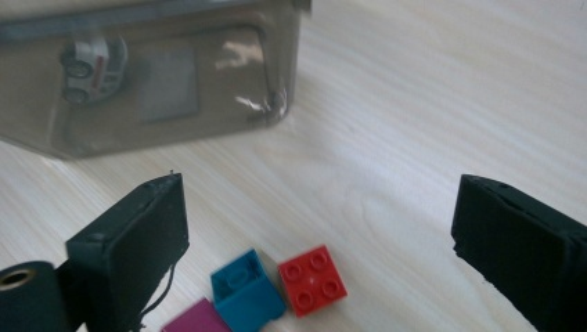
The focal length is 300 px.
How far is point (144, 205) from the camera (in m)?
0.072
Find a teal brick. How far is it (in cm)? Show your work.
Location: (247, 293)
Opposite edges: (217, 313), (270, 280)
Apparent size = √((270 − 217)² + (313 − 280)²) = 62 px
Physical size ≈ 3.3 cm
Distance = focal length × physical size / apparent size = 300 × 3.3 / 62 = 16.0 cm
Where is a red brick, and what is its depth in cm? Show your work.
Location: (313, 278)
Opposite edges: (285, 293), (337, 269)
Apparent size = √((337 − 285)² + (293 − 269)²) = 57 px
Physical size ≈ 3.3 cm
Distance = focal length × physical size / apparent size = 300 × 3.3 / 57 = 17.4 cm
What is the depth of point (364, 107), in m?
0.241
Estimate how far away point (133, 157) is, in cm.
23.1
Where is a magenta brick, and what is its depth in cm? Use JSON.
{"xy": [200, 318], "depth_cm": 16.8}
